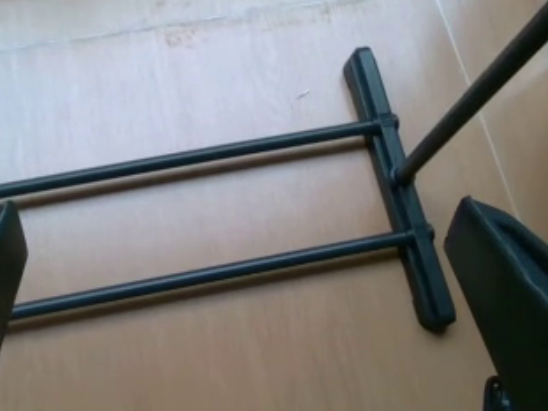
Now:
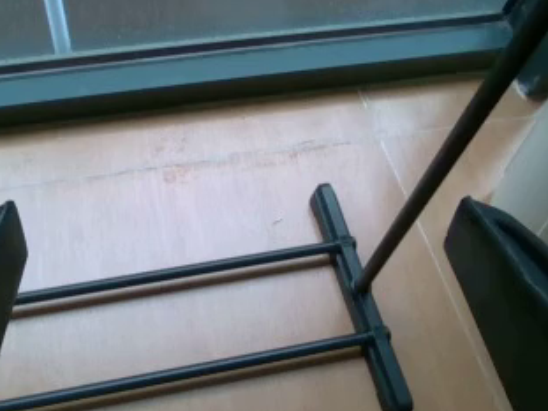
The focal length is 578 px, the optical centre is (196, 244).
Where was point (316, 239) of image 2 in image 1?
[349, 116]
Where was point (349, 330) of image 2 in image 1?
[385, 228]
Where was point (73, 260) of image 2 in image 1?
[58, 143]
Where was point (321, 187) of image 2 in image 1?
[359, 52]
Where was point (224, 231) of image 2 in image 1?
[239, 107]
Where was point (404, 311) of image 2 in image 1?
[451, 204]
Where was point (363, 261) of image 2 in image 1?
[407, 147]
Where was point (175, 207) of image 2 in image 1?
[180, 77]
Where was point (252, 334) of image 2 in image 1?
[271, 231]
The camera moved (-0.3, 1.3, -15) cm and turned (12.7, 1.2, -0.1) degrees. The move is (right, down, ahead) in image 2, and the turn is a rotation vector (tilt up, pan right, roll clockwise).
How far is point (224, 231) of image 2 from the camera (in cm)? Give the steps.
In image 1: (239, 107)
Lens distortion: small
Corrected for the turn = (239, 107) rotated by (-12.7, -1.2, 0.1) degrees = (226, 238)
Disparity in y = 238 - 231 = 7 px, too small to triangulate
Depth ≈ 101.4 cm
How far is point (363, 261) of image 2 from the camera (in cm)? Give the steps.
In image 1: (407, 147)
Lens distortion: small
Corrected for the turn = (407, 147) rotated by (-12.7, -1.2, 0.1) degrees = (391, 277)
Disparity in x = 391 - 363 = 28 px
Pixels from centre = 391 - 196 = 195 px
Depth = (focal length · move right - pixels from centre · move ahead) / disparity = (578 · (-0.3) - 195 · (-15)) / 28 = (-173.4 - (-2925)) / 28 = 2751.6 / 28 = 98.3 cm
